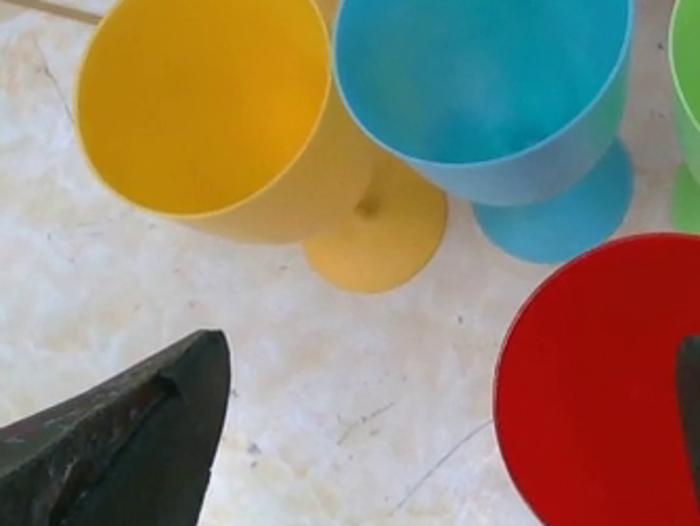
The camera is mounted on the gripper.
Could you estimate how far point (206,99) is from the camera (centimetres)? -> I'd say 29.9cm.
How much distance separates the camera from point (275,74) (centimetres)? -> Point (275,74) sits about 30.5cm away.
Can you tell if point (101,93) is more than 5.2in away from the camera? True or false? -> True
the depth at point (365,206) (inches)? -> 15.5in from the camera.
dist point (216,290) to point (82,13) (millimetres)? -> 184mm
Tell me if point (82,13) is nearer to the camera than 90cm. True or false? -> True
